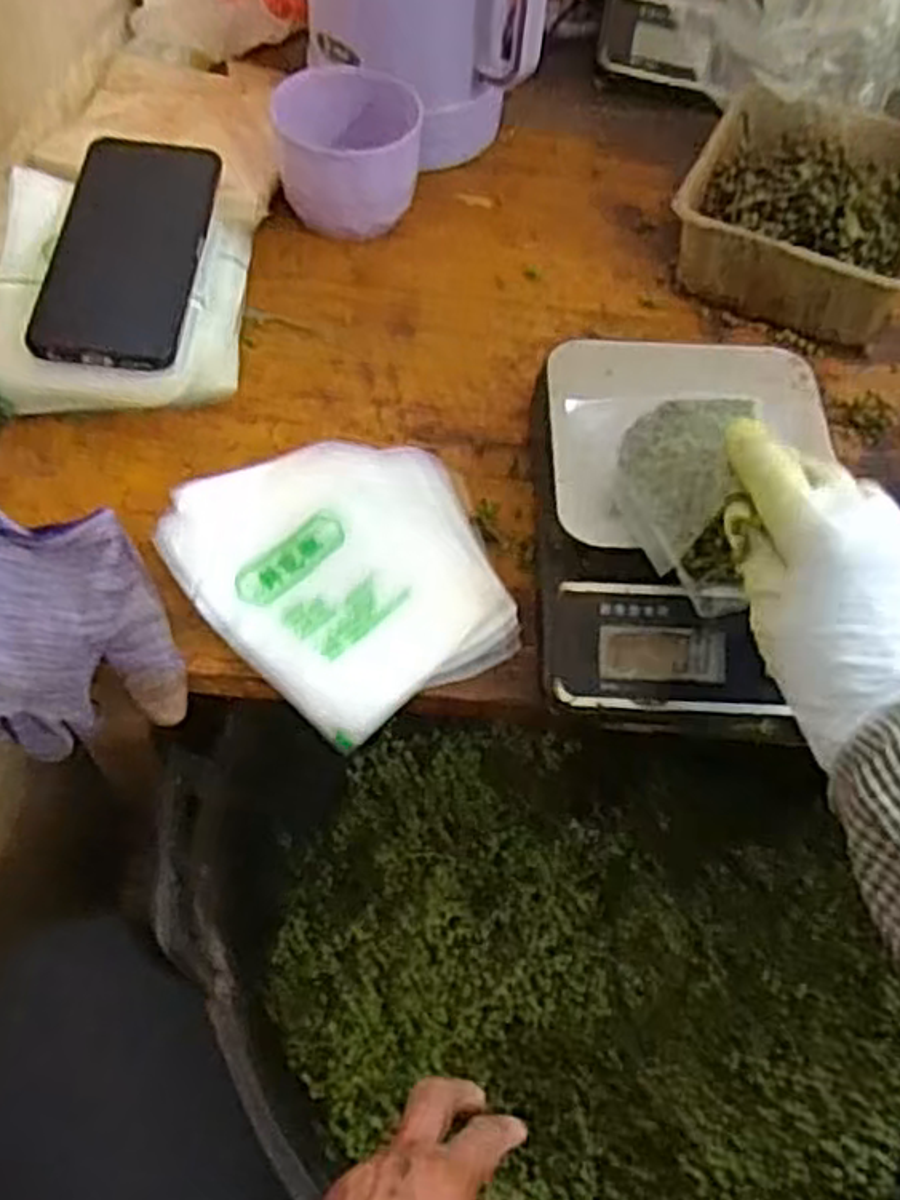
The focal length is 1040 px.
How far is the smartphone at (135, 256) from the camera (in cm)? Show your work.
Edges: (152, 143), (96, 367)
Actual size across the view ≈ 12.8 cm
Size in pixels = √((152 - 96)² + (367 - 143)²) = 231 px
Depth = focal length · actual size / size in pixels = 1040 · 12.8 / 231 = 57.6 cm
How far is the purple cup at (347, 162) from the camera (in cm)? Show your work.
Edges: (347, 65), (347, 239)
Actual size across the view ≈ 11.5 cm
Size in pixels = 239 - 65 = 174 px
Depth = focal length · actual size / size in pixels = 1040 · 11.5 / 174 = 68.7 cm
